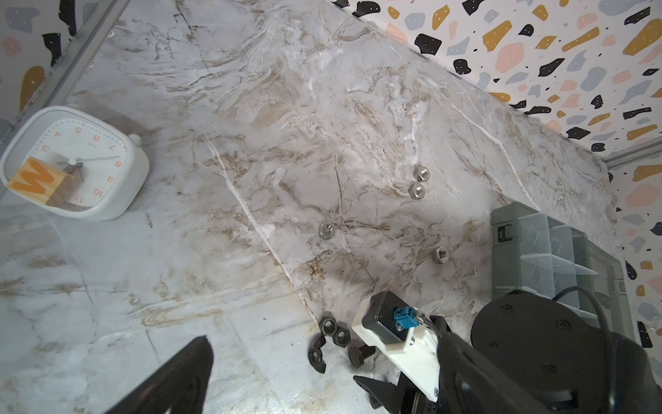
Q: How do I reposition the tool tip sideways and up or down so it's aimed at the wooden block?
A: left 23.7 cm, up 2.3 cm
Q: Along the gripper's pointing direction, would the hex-headed bolt seen at (x=417, y=191) lie beyond a 60 cm advance?
A: no
Q: How far off is the white alarm clock from the fingertips in each gripper direction?
A: left 25.7 cm, up 5.2 cm, forward 18.1 cm
Q: how far do the fingers have to go forward to get to the wooden block
A: around 13.6 cm
